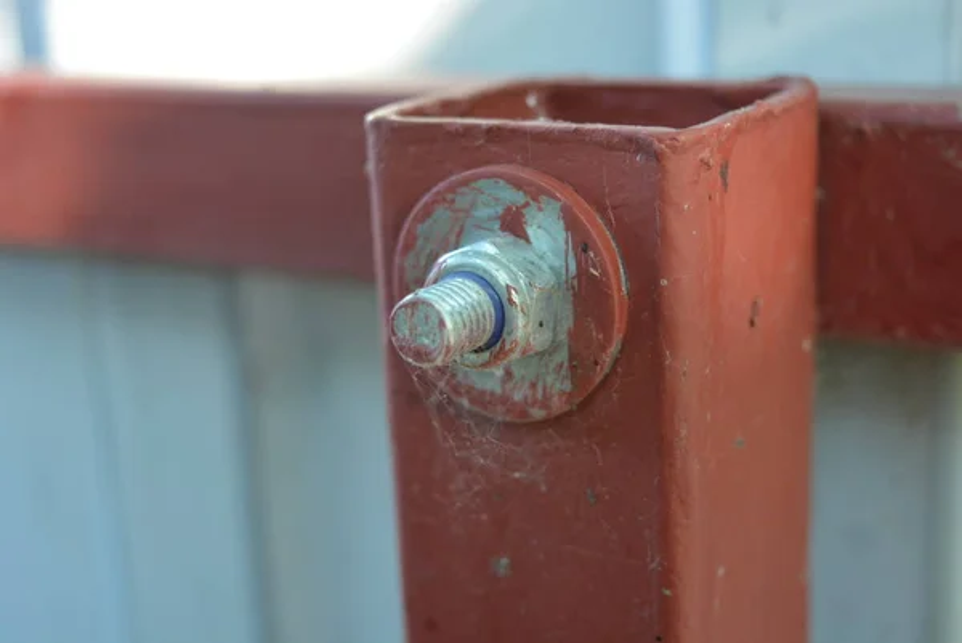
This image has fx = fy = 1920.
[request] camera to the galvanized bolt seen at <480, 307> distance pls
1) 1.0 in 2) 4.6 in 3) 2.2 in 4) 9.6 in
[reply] 4
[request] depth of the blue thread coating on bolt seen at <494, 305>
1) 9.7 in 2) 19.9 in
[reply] 1
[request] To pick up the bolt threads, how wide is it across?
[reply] 0.4 in.
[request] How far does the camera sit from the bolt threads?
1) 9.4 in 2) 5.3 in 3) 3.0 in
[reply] 1
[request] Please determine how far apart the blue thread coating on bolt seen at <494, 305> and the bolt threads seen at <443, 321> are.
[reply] 0.4 in.
